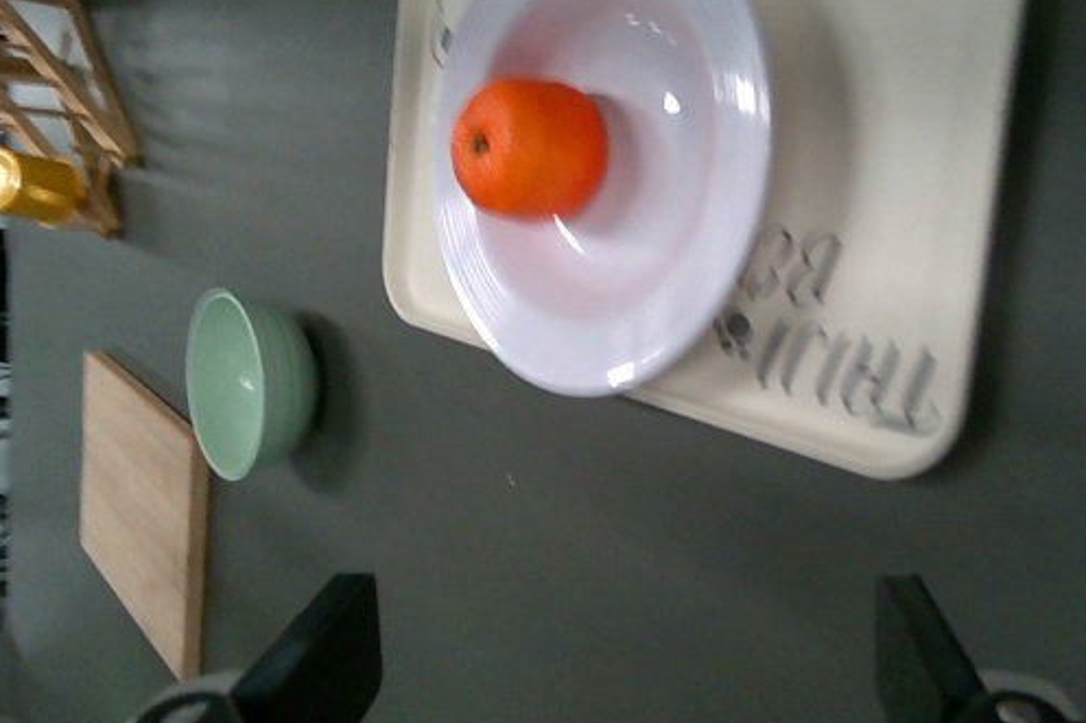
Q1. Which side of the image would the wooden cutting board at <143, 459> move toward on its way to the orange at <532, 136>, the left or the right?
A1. Right.

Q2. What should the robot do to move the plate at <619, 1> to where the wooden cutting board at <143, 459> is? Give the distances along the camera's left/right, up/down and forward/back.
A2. 0.509 metres to the left / 0.303 metres down / 0.447 metres forward.

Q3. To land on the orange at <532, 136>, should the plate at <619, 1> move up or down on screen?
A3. Down.

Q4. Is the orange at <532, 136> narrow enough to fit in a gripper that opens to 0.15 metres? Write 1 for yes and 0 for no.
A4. 1

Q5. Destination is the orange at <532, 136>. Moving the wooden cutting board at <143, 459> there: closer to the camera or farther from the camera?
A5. Closer.

